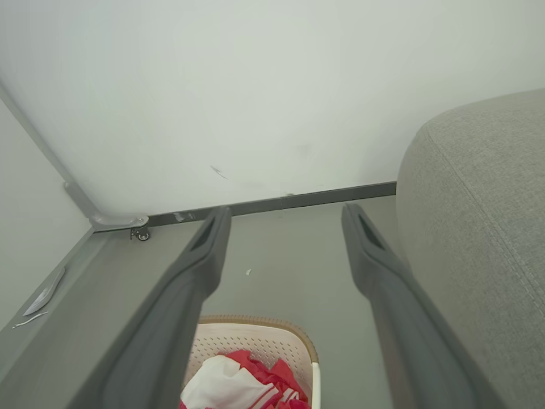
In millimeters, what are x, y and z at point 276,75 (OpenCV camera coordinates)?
(9, -293, 632)

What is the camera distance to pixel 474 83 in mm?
593

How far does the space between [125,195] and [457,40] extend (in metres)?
0.976

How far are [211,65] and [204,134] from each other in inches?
7.09

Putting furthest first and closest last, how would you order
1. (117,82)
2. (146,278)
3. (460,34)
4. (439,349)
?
(146,278), (117,82), (460,34), (439,349)

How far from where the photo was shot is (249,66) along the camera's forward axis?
2.059ft

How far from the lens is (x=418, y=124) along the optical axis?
0.666 metres

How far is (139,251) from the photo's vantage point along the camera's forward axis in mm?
912

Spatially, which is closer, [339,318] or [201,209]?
[339,318]

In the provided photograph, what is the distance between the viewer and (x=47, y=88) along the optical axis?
0.713 m

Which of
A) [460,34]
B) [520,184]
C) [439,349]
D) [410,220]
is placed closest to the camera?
[439,349]

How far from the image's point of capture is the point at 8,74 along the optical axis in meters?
0.698

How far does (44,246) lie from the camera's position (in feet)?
2.584

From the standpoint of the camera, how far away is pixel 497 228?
0.817ft

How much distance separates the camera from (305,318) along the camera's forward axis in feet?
1.933

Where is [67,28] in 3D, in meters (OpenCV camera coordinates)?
(-0.471, -0.405, 0.615)

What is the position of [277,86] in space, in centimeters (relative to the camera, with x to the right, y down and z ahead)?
(1.2, -27.4, 64.9)

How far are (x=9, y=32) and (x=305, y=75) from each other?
72.1 centimetres

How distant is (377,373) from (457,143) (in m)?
0.392

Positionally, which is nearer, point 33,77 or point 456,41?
point 456,41

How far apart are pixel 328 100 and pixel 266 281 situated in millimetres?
456

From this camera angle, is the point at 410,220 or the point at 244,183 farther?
the point at 244,183

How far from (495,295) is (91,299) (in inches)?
36.74
